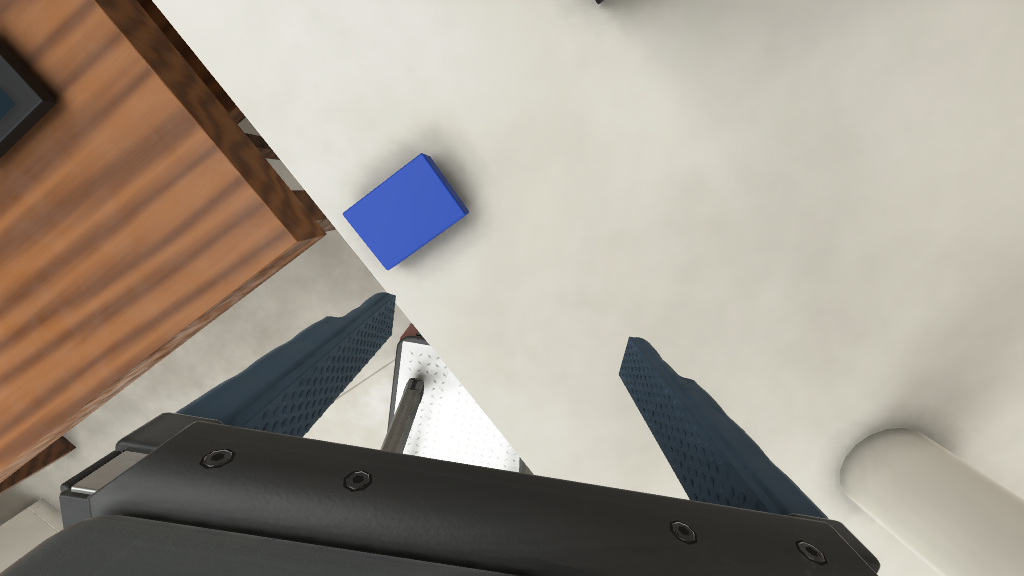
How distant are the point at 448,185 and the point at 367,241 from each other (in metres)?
0.098

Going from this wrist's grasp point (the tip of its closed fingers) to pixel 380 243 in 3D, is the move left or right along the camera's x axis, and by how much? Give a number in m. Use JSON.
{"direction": "left", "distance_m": 0.130}

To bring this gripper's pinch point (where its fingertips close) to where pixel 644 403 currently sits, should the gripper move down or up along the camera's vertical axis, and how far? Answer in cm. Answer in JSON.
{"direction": "down", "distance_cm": 2.6}

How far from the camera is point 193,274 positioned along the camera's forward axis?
54.8cm

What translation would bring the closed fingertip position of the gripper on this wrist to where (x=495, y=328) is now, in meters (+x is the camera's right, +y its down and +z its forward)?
(-0.018, 0.020, 0.224)

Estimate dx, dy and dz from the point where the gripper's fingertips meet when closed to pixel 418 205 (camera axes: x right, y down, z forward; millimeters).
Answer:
(-90, -106, 154)

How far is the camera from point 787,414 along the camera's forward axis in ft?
1.504

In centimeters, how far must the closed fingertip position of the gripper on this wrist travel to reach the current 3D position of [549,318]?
22.5

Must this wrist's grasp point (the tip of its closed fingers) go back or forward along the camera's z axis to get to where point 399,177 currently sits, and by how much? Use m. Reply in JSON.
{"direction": "forward", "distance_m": 0.147}

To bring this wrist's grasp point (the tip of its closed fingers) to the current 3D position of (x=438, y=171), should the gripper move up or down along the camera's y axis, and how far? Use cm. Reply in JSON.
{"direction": "up", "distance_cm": 14.2}

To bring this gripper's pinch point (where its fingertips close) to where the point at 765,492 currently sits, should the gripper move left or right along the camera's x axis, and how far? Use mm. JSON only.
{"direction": "right", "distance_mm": 68}

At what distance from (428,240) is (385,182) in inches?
2.64

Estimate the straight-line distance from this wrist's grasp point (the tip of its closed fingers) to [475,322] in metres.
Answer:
0.226

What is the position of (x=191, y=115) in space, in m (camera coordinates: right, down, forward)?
(-0.425, -0.229, 0.493)

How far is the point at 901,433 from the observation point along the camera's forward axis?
0.454 metres

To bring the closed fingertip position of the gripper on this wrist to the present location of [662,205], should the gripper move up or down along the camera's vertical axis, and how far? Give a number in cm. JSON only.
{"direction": "up", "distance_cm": 11.4}

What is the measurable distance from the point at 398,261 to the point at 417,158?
0.102 metres

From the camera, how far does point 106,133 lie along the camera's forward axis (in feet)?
1.635

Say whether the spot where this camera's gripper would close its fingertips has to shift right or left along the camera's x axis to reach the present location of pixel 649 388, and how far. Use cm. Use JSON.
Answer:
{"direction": "right", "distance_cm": 6.3}

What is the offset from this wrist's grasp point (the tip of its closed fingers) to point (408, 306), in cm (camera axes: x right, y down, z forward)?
(-11.7, -0.5, 21.7)
